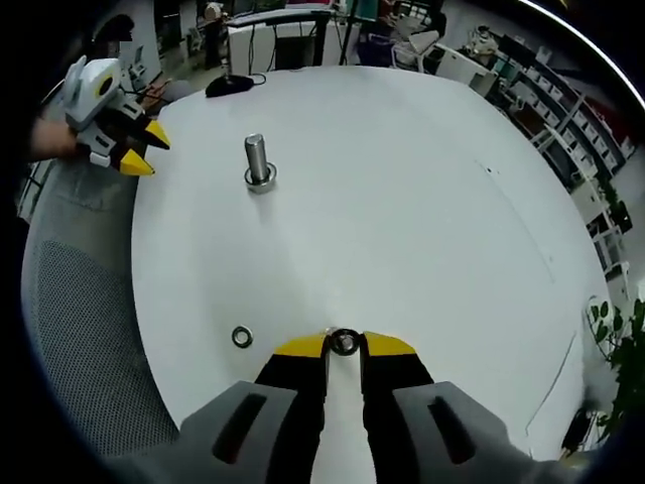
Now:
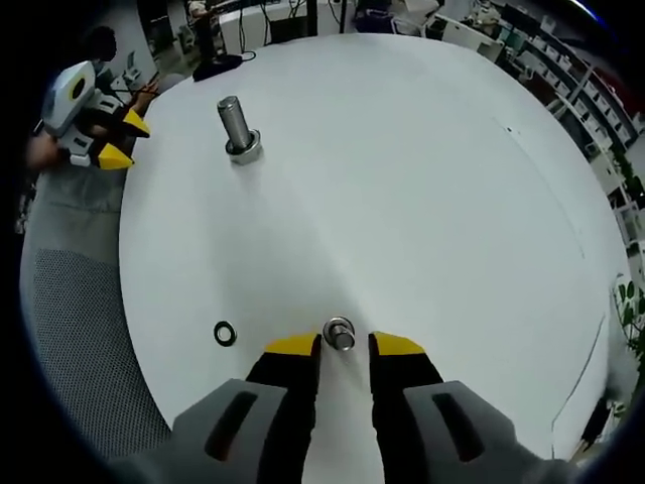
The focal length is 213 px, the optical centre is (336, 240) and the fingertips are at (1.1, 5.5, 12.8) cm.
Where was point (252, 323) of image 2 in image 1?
[266, 327]
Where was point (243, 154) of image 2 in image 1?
[260, 186]
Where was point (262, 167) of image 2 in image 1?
[276, 197]
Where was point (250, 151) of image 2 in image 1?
[267, 184]
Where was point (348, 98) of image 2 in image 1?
[350, 137]
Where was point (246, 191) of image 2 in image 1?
[261, 218]
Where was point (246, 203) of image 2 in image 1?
[262, 229]
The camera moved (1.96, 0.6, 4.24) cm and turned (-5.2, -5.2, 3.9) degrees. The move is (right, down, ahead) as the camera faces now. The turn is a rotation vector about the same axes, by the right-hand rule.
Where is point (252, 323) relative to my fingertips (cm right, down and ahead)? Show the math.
In image 1: (266, 327)
Lens distortion: significant, but it mostly cancels in the depth
Without the rotation = (266, 327) rotated by (5.2, 5.2, -3.9) degrees = (294, 307)
Disparity in x = 294 − 252 = 42 px
Pixels from centre = 294 − 336 = -42 px
Depth = (focal length × move right − pixels from centre × move ahead) / disparity = (213 × 1.96 − (-42) × 4.24) / 42 = (417.48 − (-178.08)) / 42 = 595.56 / 42 = 14.2 cm
Right of the camera ≈ -6.3 cm
Down from the camera ≈ 6.2 cm
From the fingertips = (right, down, depth) − fingertips = (-6.3, 6.2, 14.2) − (1.1, 5.5, 12.8) = (-7.4, 0.7, 1.4) cm
Between the fingers? no
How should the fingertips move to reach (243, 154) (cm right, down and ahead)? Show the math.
In image 1: (260, 186)
Lens distortion: too large to triangulate
Depth by eye ≈ 17.5 cm
Right of the camera ≈ -8.7 cm
Down from the camera ≈ -8.1 cm
From the fingertips = (right, down, depth) − fingertips = (-8.7, -8.1, 17.5) − (1.1, 5.5, 12.8) = (-9.8, -13.6, 4.7) cm
Between the fingers? no
